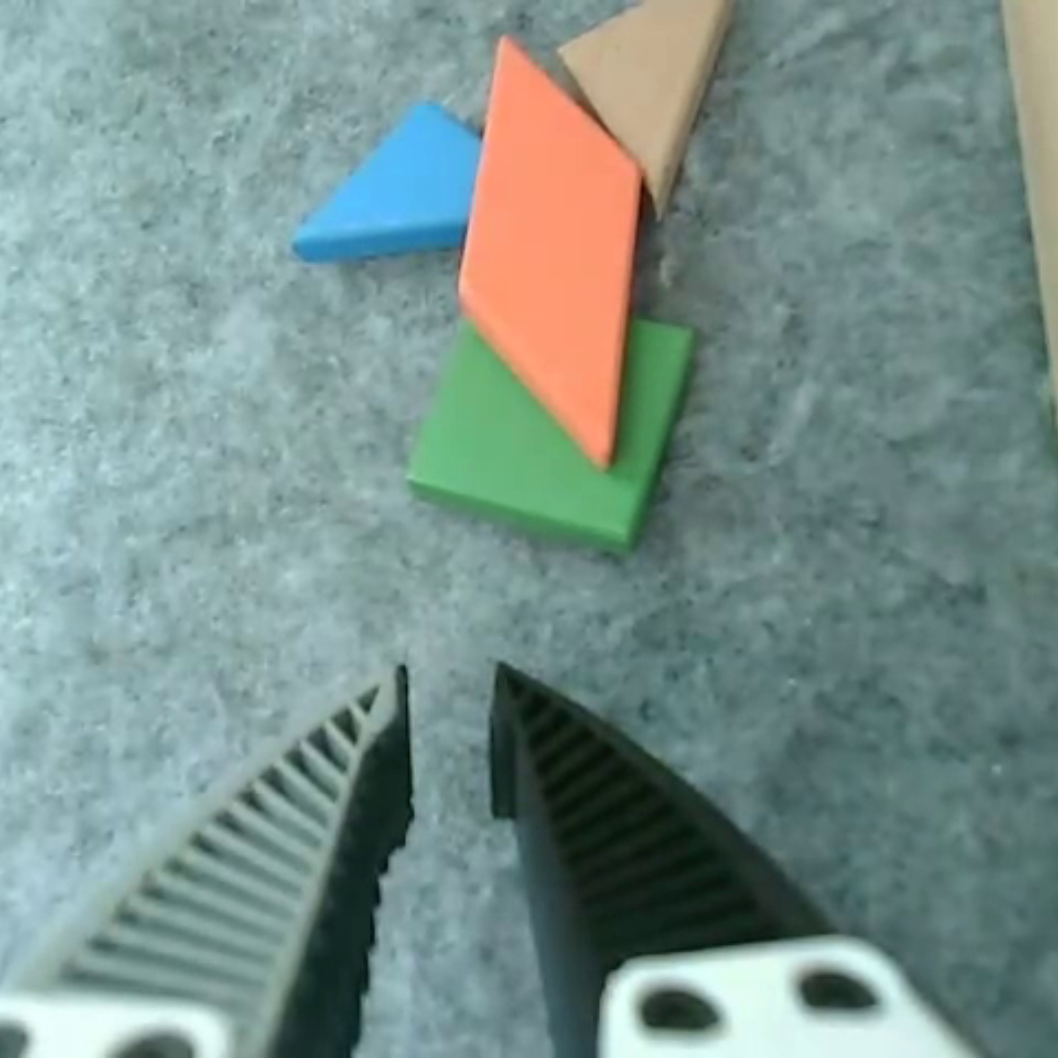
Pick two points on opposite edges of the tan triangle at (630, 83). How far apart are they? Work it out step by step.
Physical size ≈ 2.3 cm
Edges: (560, 59), (700, 107)
Size in pixels = √((700 - 560)² + (107 - 59)²) = 148 px
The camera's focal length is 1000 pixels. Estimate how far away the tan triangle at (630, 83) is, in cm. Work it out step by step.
Depth = focal length × physical size / size in pixels = 1000 × 2.3 / 148 = 15.5 cm
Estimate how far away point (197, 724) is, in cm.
15.1
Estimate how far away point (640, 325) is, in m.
0.145
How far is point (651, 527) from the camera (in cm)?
14.6
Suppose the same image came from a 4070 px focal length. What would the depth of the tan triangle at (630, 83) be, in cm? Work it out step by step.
Depth = focal length × physical size / size in pixels = 4070 × 2.3 / 148 = 63.2 cm
